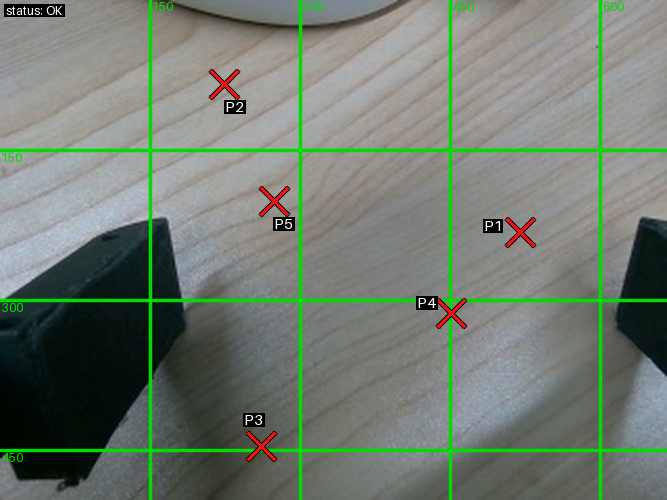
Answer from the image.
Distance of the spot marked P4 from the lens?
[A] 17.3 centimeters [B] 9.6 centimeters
[B] 9.6 centimeters
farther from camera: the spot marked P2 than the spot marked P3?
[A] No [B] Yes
[B] Yes
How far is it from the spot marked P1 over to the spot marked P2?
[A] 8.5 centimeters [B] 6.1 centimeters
[A] 8.5 centimeters
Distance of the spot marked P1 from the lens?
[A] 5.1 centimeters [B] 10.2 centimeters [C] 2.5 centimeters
[B] 10.2 centimeters
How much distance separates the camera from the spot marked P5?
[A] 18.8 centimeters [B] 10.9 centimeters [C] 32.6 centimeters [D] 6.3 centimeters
[B] 10.9 centimeters
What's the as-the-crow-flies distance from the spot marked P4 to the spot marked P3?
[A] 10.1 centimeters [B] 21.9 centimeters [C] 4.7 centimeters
[C] 4.7 centimeters
